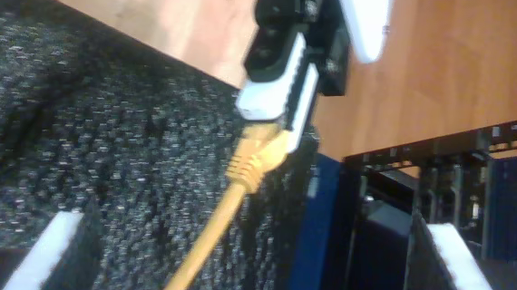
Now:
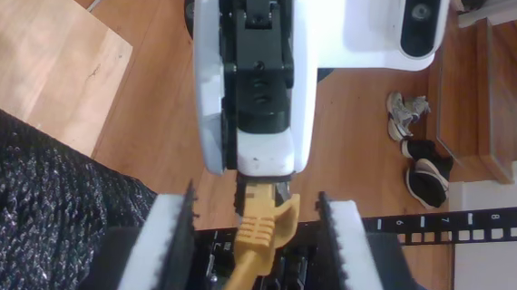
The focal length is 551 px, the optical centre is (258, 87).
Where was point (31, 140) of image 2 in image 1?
[181, 73]
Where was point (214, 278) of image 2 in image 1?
[369, 199]
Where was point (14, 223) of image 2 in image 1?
[174, 145]
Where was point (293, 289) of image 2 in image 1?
[448, 197]
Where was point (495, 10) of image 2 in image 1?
out of view
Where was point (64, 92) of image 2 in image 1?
[209, 36]
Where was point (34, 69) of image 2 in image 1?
[180, 17]
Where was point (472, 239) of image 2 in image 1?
out of view
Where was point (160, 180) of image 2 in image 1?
hidden
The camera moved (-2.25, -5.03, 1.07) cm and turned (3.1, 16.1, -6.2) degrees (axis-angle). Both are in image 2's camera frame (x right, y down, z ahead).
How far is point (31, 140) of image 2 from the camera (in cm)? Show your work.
In image 1: (181, 73)
Lens distortion: small
With the camera's turn undone = (181, 73) rotated by (-3.1, -16.1, 6.2) degrees = (13, 85)
Disparity in y = 85 - 140 = -55 px
Pixels from centre = 85 - 87 = -2 px
Depth = (focal length * move down - pixels from centre * move ahead) / disparity = (551 * (-5.03) - (-2) * 1.07) / (-55) = (-2771.53 - (-2.14)) / (-55) = -2769.39 / (-55) = 50.4 cm
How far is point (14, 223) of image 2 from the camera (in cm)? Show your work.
In image 1: (174, 145)
Lens distortion: small
With the camera's turn undone = (174, 145) rotated by (-3.1, -16.1, 6.2) degrees = (-6, 163)
Disparity in y = 163 - 223 = -60 px
Pixels from centre = 163 - 87 = 76 px
Depth = (focal length * move down - pixels from centre * move ahead) / disparity = (551 * (-5.03) - 76 * 1.07) / (-60) = (-2771.53 - 81.32) / (-60) = -2852.85 / (-60) = 47.5 cm
